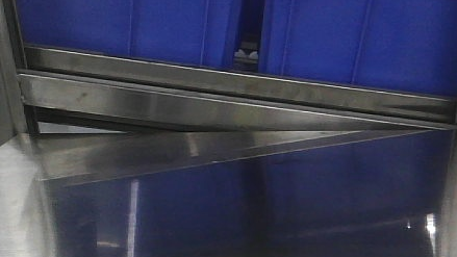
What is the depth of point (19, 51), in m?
0.667
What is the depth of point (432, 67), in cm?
70.5
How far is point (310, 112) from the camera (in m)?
0.695
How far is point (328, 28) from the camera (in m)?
0.695
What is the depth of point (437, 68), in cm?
70.6
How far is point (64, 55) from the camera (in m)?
0.682
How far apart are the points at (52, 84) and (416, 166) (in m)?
0.522
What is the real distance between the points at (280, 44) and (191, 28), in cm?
12.3
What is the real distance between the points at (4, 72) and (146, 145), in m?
0.193
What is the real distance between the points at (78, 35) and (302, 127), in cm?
33.4
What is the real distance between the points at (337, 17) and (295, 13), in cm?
5.8
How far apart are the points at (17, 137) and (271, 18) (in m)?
0.376
